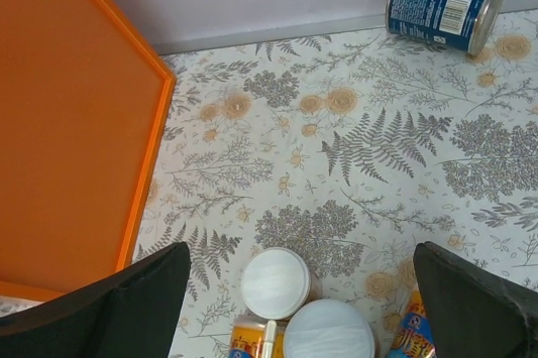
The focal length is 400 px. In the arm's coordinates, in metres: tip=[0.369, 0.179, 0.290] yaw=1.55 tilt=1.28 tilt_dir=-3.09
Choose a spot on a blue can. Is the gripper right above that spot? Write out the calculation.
Blue can: at (443, 5)
Where the gripper would land: (375, 324)
Offset right in the image ≈ 0.105 m
Offset up in the image ≈ 0.327 m
Image right, in the arm's axes = (cos(yaw), sin(yaw)) = (cos(1.55), sin(1.55)) = (0.021, 1.000)
Image up, in the arm's axes = (-sin(yaw), cos(yaw)) = (-1.000, 0.021)
Move = offset right × image right + offset up × image up = 0.105 × (0.021, 1.000) + 0.327 × (-1.000, 0.021) = (-0.325, 0.112) m
New position = tip + move = (0.369, 0.179) + (-0.325, 0.112) = (0.044, 0.291) m
Length of the move = √((-0.325)² + 0.112²) = 0.344 m
Lined up (within 0.02 m)? 0.344 ≥ 0.02, so no
